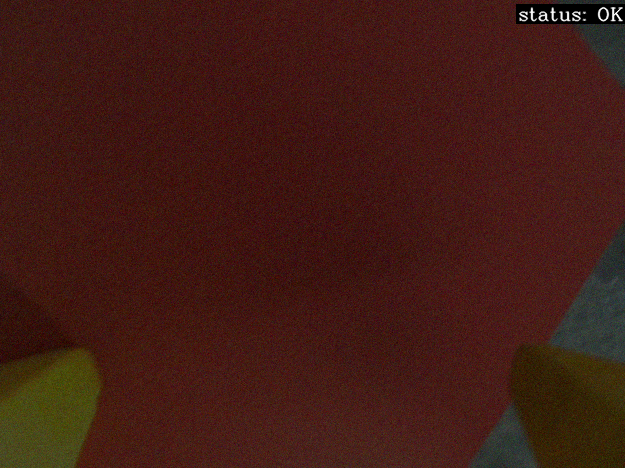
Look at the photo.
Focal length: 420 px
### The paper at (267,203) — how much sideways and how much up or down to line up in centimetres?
I'd say 0.8 cm left and 3.0 cm up.

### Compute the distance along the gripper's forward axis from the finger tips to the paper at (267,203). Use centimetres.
Looks like 2.5 cm.

